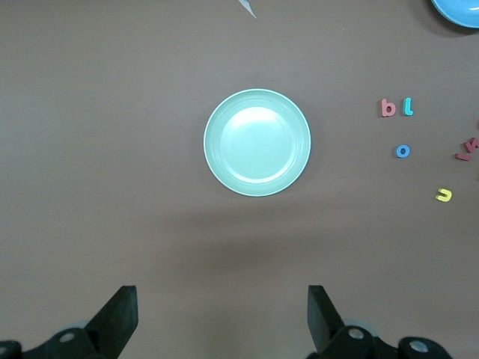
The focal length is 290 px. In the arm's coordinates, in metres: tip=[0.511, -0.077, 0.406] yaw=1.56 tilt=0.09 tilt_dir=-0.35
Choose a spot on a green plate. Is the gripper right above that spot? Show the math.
Green plate: pixel (257, 143)
Where the gripper would land: (243, 178)
Gap right in the picture ≈ 0.027 m
Gap up in the picture ≈ 0.065 m
Picture right, in the arm's axes = (cos(yaw), sin(yaw)) = (cos(1.56), sin(1.56)) = (0.011, 1.000)
Picture up, in the arm's axes = (-sin(yaw), cos(yaw)) = (-1.000, 0.011)
Move = gap right × picture right + gap up × picture up = 0.027 × (0.011, 1.000) + 0.065 × (-1.000, 0.011) = (-0.065, 0.028) m
Target = tip + move = (0.511, -0.077) + (-0.065, 0.028) = (0.446, -0.049) m
Length of the move = √((-0.065)² + 0.028²) = 0.071 m
Lined up (within 0.02 m)? 0.071 ≥ 0.02, so no
